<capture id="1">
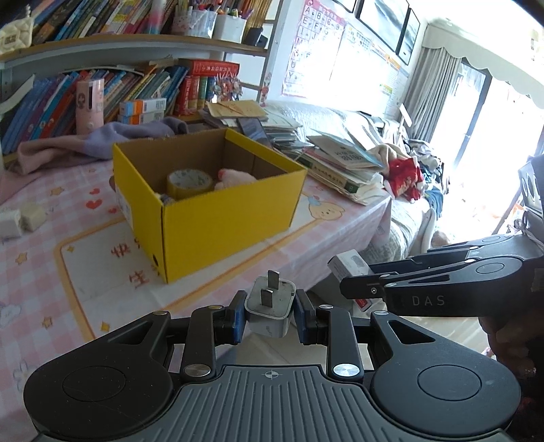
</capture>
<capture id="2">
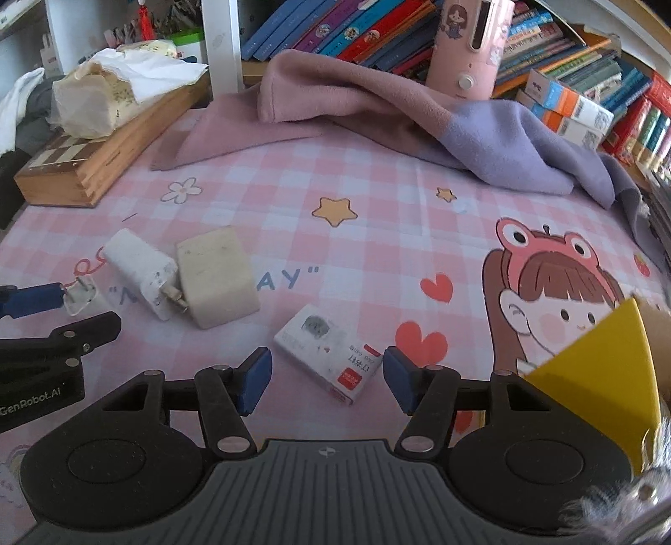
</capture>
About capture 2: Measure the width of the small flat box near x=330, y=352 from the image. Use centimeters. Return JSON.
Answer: {"result_cm": 3.0}
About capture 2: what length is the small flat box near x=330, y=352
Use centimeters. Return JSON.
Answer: {"result_cm": 5.5}
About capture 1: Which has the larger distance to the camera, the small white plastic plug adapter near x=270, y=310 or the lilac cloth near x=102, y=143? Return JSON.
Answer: {"result": "lilac cloth"}
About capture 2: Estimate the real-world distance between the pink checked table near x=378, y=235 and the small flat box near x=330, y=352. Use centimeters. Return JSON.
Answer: {"result_cm": 11.0}
